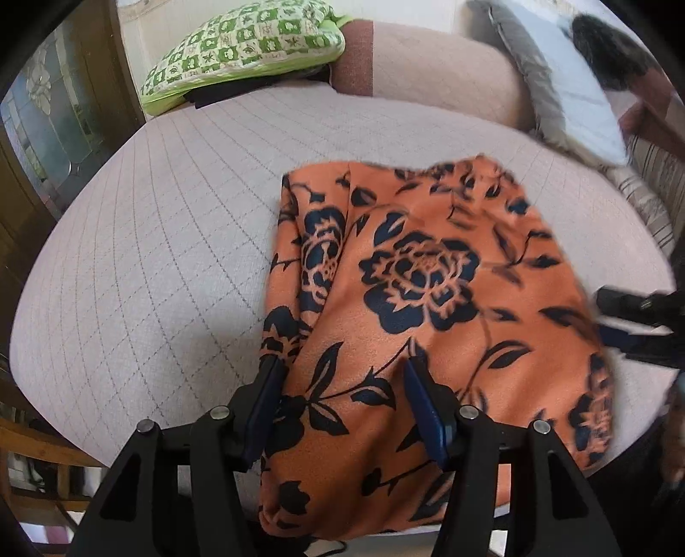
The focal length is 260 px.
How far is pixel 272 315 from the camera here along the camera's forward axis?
0.165 m

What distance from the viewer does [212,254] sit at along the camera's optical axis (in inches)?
9.31

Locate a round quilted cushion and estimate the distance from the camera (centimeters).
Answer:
(150, 257), 23.7 centimeters

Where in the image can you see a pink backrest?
[436,68]

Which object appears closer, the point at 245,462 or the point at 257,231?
the point at 245,462

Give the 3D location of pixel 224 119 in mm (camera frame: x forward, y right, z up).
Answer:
(412, -240, 351)

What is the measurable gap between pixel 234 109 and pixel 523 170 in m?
0.596

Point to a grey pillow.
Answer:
(565, 94)

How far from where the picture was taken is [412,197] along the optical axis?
0.213m

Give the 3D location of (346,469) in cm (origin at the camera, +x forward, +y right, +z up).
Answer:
(10.2, 0.2, -8.1)

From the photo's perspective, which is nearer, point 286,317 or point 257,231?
point 286,317

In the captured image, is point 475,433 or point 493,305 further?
point 493,305

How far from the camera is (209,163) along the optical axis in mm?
323

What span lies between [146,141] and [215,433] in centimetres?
67.0

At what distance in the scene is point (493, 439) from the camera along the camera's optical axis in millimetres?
61

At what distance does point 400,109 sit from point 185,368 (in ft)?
1.902

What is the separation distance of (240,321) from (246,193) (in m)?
0.165

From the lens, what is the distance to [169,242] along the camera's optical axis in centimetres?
24.7

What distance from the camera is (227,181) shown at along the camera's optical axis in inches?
11.70

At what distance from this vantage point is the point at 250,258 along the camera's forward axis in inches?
9.21
